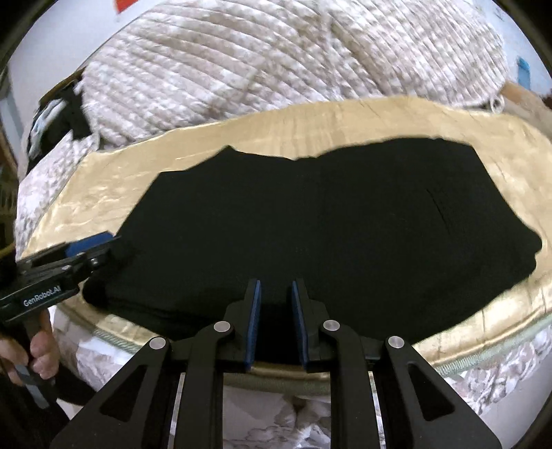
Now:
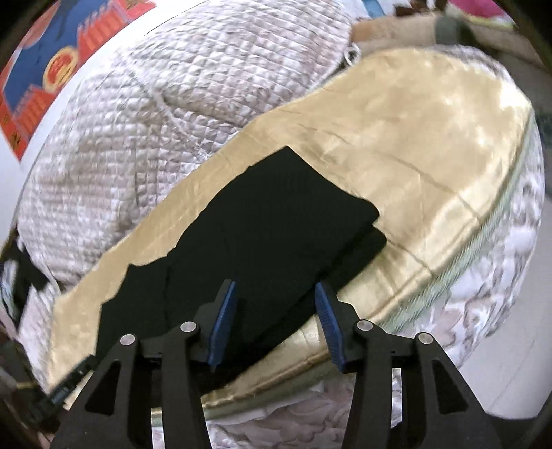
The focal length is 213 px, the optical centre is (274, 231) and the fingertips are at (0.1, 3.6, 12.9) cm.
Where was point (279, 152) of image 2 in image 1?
[464, 146]
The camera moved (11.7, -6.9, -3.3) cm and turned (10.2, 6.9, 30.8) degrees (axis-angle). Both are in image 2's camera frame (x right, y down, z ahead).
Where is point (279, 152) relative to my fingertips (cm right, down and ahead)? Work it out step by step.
In image 1: (464, 146)
Lens distortion: too large to triangulate
Depth by eye ~ 22.6 cm
Right of the camera ~ 0.6 cm
Down from the camera ~ -8.8 cm
Offset = (right, down, depth) - fingertips = (0.6, -8.8, 22.6) - (0.1, 3.6, 12.9) = (0.5, -12.4, 9.7) cm
Is that point where the fingertips would close? no
